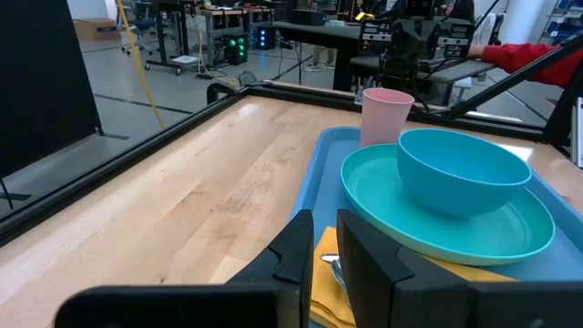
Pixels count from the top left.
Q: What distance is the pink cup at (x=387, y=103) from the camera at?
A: 0.448 m
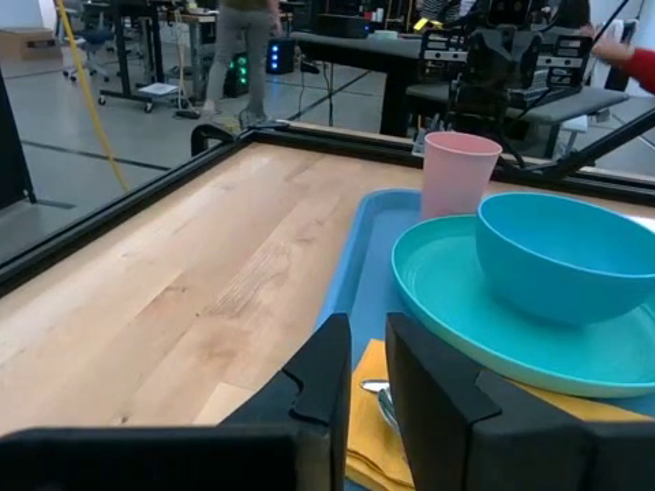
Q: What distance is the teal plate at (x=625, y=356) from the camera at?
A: 0.347 m
